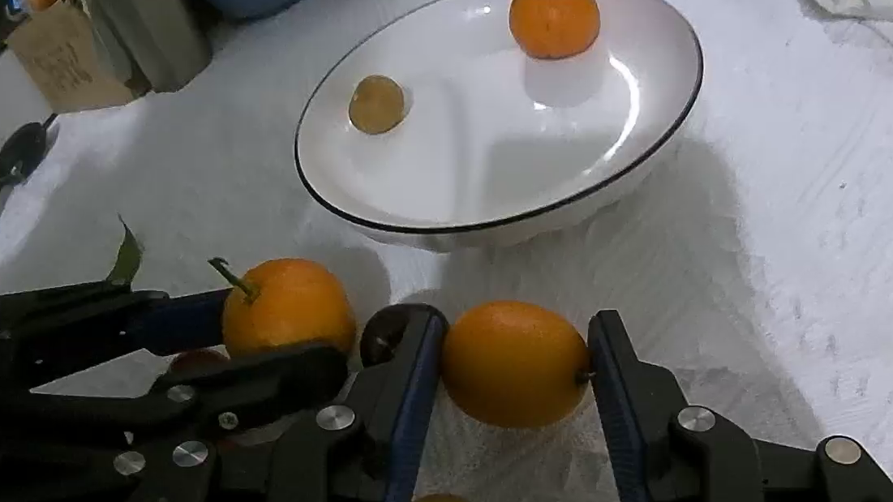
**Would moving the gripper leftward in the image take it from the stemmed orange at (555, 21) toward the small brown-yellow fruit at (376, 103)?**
Yes

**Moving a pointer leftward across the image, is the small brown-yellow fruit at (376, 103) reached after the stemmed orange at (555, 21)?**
Yes

